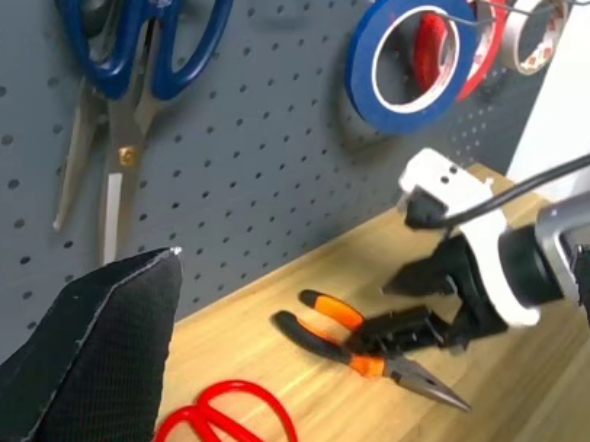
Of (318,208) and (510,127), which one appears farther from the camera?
(510,127)

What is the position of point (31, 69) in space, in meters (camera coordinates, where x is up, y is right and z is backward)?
(0.067, -0.117, -0.257)

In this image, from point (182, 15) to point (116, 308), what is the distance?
0.800ft

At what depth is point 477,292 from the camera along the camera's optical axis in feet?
1.114

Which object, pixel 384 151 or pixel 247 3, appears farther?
pixel 384 151

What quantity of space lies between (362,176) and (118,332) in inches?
18.11

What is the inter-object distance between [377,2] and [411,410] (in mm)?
287

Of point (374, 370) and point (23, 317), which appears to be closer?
point (23, 317)

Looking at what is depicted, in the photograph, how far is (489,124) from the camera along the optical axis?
2.194 ft

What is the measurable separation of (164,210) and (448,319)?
212mm

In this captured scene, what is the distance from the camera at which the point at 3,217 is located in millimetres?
291

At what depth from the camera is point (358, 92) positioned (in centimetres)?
41.1

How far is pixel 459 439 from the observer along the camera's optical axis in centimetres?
39.2

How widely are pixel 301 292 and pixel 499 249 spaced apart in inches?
7.39

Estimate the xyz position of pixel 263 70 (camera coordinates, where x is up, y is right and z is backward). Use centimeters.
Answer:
(9.5, -2.0, -36.2)

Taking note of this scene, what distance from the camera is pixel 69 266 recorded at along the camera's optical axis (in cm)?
33.5

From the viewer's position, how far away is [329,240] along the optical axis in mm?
548

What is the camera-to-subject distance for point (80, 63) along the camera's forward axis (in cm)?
24.9

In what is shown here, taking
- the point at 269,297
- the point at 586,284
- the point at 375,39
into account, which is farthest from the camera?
the point at 269,297

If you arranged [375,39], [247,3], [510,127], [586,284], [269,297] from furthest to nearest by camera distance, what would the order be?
[510,127] > [269,297] > [375,39] > [247,3] > [586,284]

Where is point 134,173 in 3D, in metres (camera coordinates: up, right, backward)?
(0.026, -0.087, -0.313)

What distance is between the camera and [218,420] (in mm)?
365

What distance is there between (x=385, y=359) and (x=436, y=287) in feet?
0.283
